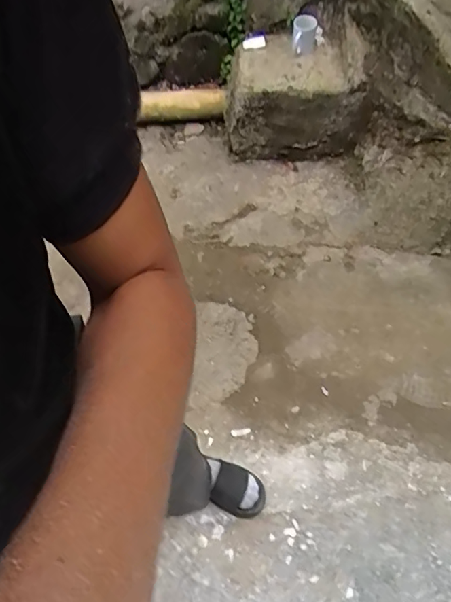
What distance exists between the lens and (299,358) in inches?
60.53

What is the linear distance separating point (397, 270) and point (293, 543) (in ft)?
3.066

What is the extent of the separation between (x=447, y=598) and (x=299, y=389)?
632 millimetres

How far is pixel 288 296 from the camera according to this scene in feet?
5.377

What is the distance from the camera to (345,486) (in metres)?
1.327

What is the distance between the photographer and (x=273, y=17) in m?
1.687

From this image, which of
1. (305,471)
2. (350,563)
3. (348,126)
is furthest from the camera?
(348,126)

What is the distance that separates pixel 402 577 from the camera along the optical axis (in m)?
1.206

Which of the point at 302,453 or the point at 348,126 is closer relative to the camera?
the point at 302,453

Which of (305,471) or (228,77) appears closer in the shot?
(305,471)

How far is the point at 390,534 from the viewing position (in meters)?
1.260

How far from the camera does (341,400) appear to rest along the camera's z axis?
146.4 centimetres

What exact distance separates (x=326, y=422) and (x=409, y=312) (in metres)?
0.475

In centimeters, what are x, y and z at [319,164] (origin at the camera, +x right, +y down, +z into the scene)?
(35.9, -52.0, 183.8)

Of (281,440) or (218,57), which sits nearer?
(281,440)

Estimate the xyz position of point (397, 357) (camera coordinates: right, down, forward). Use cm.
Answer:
(54.4, 17.8, 152.8)

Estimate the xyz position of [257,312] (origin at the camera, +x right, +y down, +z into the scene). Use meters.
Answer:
(0.104, 0.037, 1.584)

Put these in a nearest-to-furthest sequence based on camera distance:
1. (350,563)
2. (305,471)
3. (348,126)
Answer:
(350,563) < (305,471) < (348,126)

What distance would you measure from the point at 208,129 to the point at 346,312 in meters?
0.939

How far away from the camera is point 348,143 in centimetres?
172.5

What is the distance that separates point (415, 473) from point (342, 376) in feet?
1.100

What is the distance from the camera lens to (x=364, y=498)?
130.9 centimetres

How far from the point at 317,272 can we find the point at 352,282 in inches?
4.90
